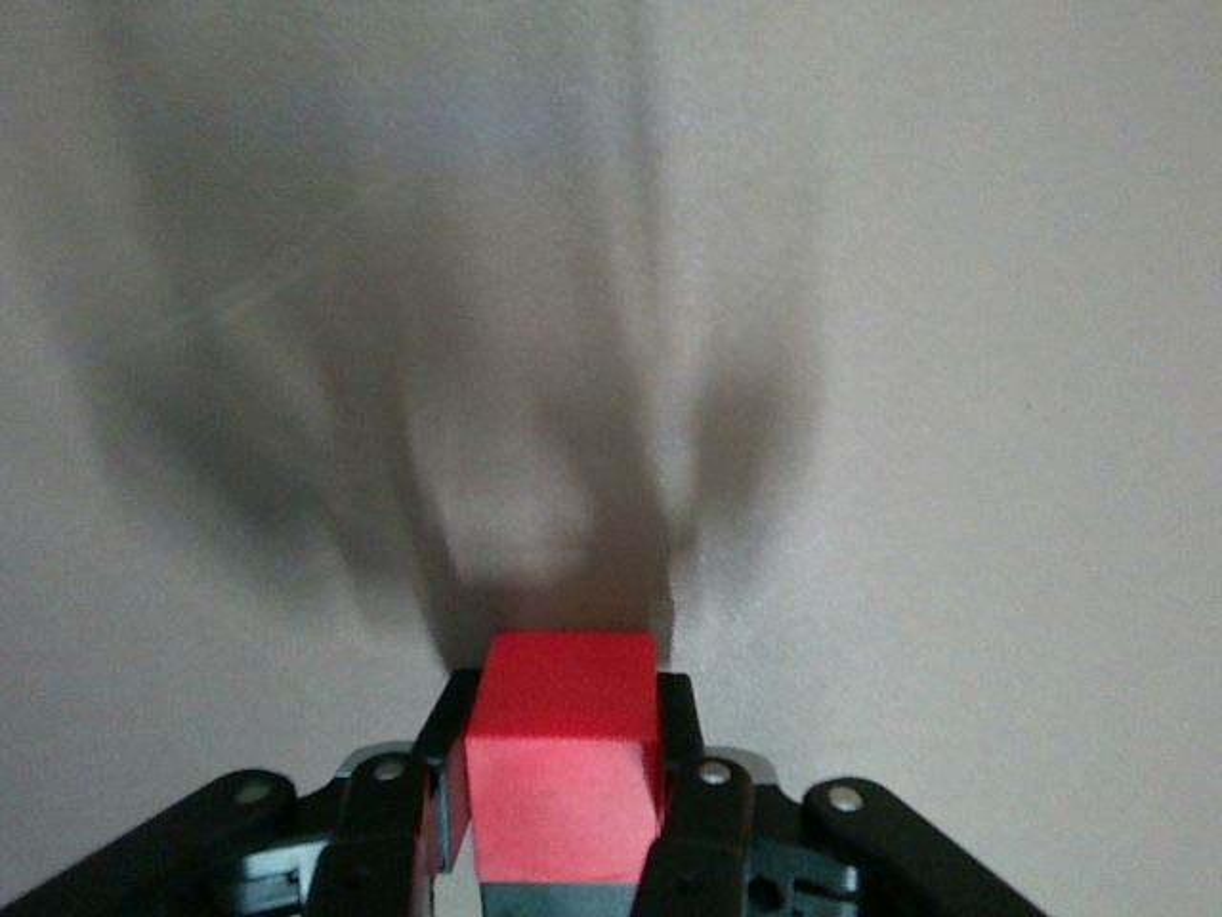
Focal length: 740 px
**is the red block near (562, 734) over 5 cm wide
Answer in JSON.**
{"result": false}

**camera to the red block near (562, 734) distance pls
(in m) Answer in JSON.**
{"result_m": 0.132}

